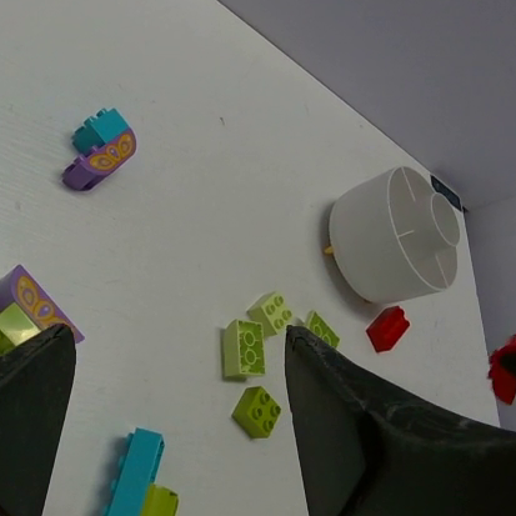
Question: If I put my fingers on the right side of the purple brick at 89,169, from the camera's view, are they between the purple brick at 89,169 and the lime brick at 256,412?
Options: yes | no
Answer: yes

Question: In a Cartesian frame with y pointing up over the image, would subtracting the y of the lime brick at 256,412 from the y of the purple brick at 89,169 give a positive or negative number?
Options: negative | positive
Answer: positive

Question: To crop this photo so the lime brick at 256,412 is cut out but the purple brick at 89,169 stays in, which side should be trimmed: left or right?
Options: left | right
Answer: right

